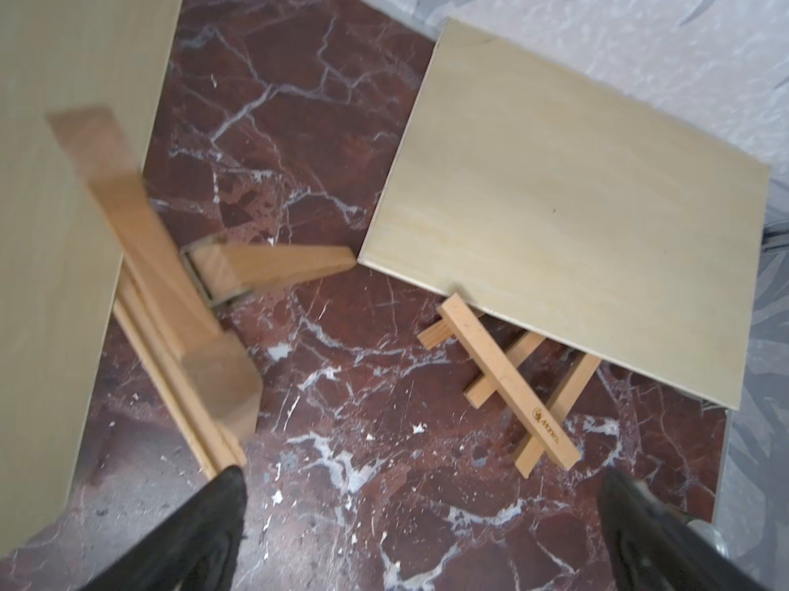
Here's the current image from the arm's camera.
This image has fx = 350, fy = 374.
Question: Sideways move to line up with the wooden easel leg @ (x=529, y=451), please. (Unit: millimeters)
Answer: 111 right

Question: So how far away from us is the wooden easel leg @ (x=529, y=451) in this picture in millimeters? Digits only.
Answer: 360

